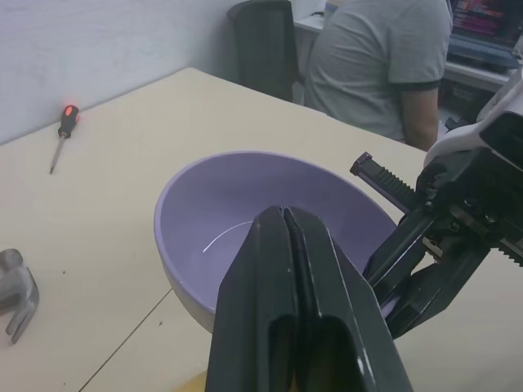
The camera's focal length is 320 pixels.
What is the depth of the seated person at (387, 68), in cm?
83.1
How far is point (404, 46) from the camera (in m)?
0.772
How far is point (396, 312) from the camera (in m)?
0.132
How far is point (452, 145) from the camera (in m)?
0.158
